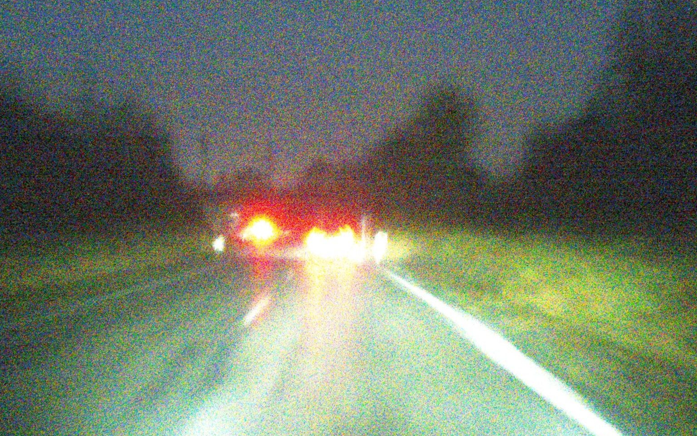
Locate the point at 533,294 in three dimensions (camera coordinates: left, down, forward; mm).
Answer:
(-5176, 2024, 20275)

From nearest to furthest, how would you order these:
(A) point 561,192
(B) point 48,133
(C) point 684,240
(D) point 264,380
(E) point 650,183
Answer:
(D) point 264,380 → (C) point 684,240 → (E) point 650,183 → (A) point 561,192 → (B) point 48,133

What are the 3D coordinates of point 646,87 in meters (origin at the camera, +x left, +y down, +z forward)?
(-7.66, -3.20, 18.64)

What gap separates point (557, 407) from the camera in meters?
6.47

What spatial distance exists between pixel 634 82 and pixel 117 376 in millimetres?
15667

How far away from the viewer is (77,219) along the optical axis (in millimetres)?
31357

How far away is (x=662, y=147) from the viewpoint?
18625mm

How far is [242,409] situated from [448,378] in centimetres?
236

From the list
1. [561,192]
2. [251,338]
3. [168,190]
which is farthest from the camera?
[168,190]

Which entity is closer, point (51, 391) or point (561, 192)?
point (51, 391)

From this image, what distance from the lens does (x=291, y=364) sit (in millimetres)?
8262

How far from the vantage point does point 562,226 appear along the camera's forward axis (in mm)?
25056

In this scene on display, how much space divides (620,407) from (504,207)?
1098 inches

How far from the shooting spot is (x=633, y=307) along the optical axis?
14.3 meters

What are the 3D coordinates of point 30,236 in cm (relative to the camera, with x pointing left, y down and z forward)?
(1082, 61, 2504)

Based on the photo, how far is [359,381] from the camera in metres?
7.37

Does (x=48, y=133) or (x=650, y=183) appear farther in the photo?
(x=48, y=133)

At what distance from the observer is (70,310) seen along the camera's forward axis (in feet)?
45.9

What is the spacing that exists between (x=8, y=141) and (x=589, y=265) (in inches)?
838

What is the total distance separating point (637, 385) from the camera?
7532 mm

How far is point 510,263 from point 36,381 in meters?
21.8

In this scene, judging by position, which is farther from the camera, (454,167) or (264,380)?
(454,167)

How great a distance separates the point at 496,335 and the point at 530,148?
71.4 ft
